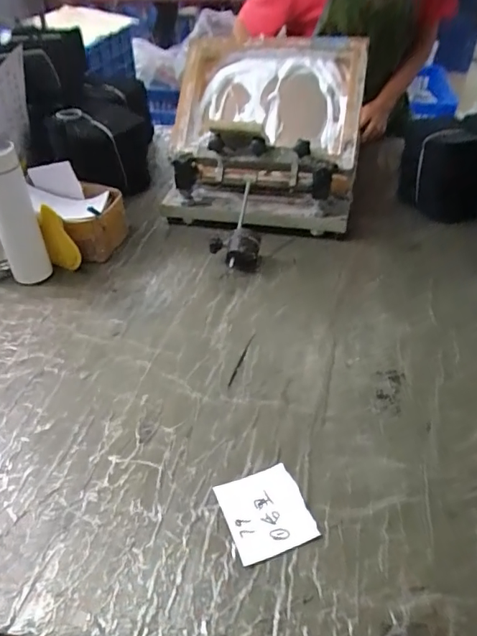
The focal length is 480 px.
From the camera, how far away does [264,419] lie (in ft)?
1.967

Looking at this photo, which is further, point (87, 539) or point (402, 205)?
point (402, 205)

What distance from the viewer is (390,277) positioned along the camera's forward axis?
0.800 meters

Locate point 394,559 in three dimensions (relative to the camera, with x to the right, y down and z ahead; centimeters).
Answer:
(15.0, 23.4, 46.1)

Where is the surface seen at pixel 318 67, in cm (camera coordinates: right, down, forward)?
(15.7, -49.1, 93.5)

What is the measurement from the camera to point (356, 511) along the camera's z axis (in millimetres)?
498

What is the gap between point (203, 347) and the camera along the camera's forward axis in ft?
2.303

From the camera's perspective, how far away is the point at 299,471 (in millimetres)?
535

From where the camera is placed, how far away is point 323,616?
1.395ft

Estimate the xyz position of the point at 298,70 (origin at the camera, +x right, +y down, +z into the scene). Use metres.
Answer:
(0.118, -0.487, 0.941)

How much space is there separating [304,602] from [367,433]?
0.206 metres

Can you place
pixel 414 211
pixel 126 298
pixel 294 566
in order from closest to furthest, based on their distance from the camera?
pixel 294 566 < pixel 126 298 < pixel 414 211

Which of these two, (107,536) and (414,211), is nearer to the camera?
(107,536)

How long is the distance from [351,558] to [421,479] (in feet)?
0.399

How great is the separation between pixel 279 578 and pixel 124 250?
645mm

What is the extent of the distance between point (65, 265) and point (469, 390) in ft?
2.244

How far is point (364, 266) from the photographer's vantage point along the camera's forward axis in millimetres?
841

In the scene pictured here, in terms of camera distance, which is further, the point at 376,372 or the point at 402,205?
the point at 402,205

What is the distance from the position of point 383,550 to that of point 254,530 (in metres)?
0.128

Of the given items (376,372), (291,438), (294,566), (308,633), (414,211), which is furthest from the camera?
(414,211)

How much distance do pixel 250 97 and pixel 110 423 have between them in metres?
0.689

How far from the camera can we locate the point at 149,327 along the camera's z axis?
2.421 feet

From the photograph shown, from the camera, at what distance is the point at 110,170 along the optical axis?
3.419 feet
